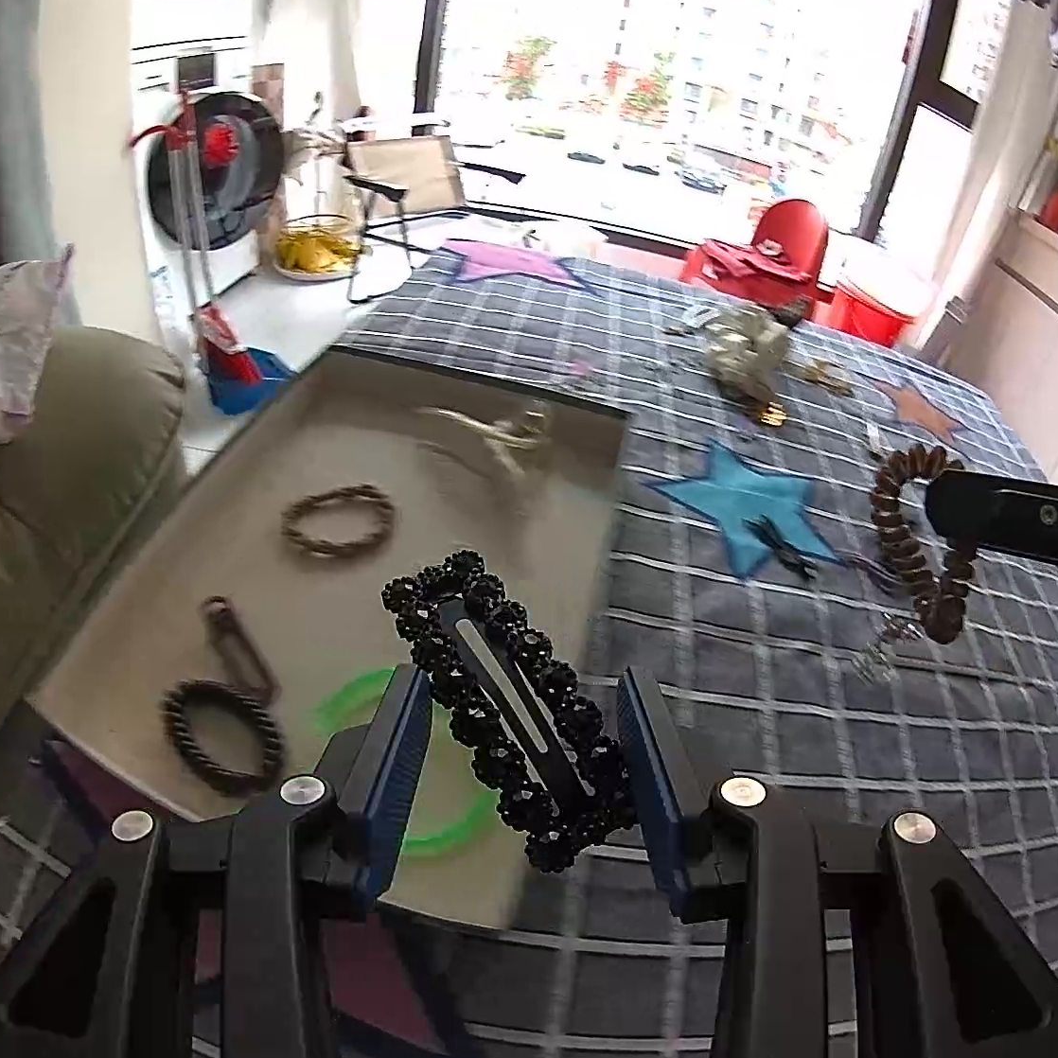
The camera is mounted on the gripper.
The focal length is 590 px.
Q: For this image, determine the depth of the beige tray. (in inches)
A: 14.0 in
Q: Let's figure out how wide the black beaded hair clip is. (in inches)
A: 1.2 in
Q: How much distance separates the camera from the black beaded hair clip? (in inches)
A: 4.8 in
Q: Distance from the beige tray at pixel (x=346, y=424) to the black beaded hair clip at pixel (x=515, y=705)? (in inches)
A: 11.0 in
